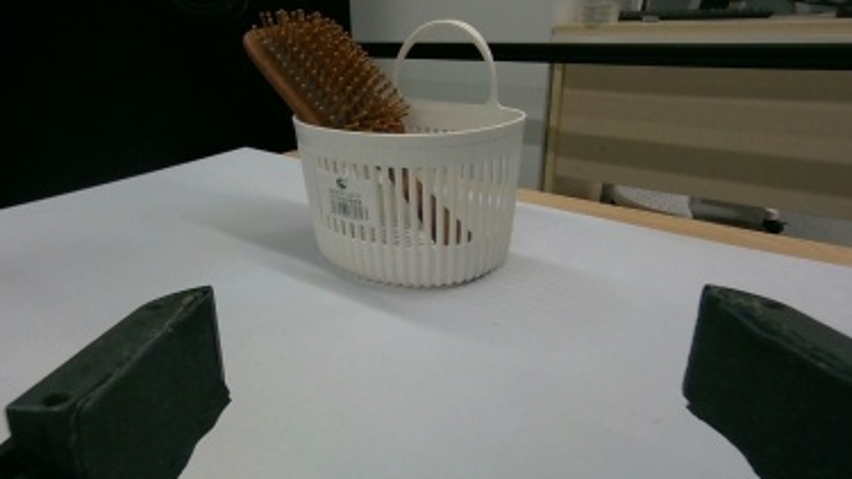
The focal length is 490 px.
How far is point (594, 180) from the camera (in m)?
1.45
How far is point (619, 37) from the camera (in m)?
1.22
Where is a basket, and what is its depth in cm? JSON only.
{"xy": [412, 189], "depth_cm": 28.9}
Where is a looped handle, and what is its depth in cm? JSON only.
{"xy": [455, 23], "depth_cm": 33.8}
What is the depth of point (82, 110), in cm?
91.6
